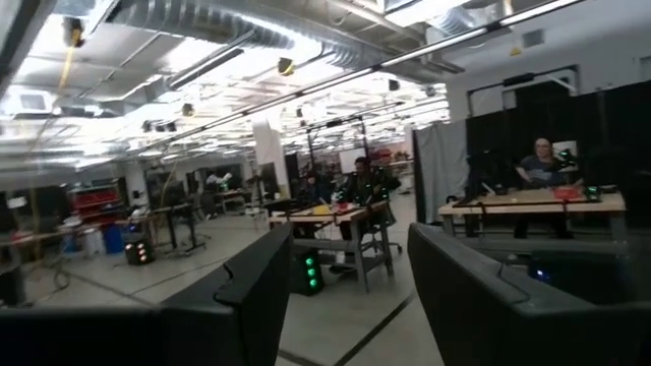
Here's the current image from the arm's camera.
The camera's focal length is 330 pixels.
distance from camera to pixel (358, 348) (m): 2.426
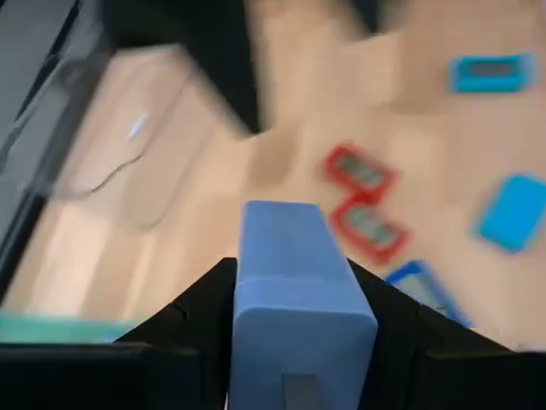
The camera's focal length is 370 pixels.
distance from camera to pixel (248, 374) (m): 0.070
